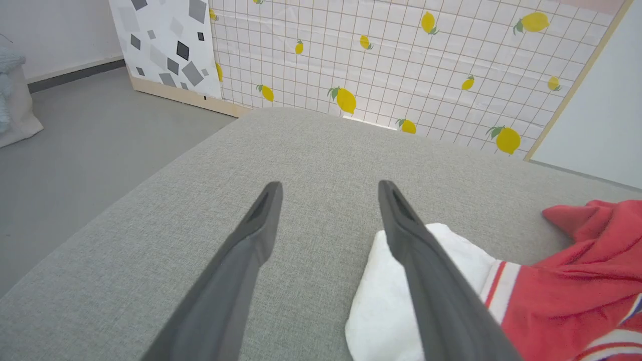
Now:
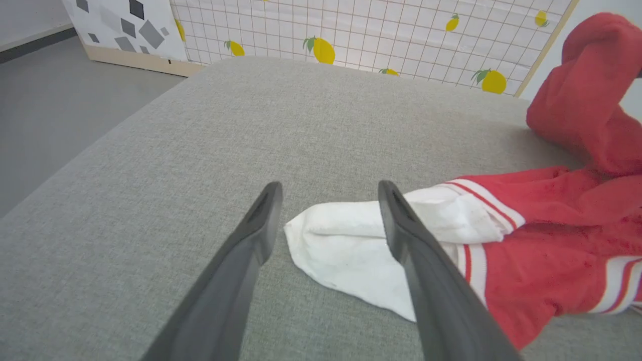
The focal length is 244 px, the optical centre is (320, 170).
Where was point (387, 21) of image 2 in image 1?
[407, 78]
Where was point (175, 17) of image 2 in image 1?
[216, 61]
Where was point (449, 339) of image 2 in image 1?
on the gripper
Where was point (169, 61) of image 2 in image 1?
[205, 97]
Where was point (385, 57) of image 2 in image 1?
[403, 109]
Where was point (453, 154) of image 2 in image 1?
[464, 220]
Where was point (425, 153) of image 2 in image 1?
[439, 217]
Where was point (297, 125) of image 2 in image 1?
[325, 182]
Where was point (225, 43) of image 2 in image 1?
[258, 86]
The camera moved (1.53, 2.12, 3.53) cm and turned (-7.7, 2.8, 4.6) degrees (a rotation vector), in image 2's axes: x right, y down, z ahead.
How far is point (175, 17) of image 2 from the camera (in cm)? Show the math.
In image 1: (216, 61)
Lens distortion: small
Without the rotation = (216, 61) rotated by (7.7, -2.8, -4.6) degrees = (183, 26)
Shift in y = 26 − 17 = 9 px, too small to triangulate
Estimated depth ≈ 87.1 cm
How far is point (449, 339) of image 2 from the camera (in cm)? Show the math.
In image 1: it moves with the camera, so can't triangulate
Estimated depth ≈ 5.0 cm
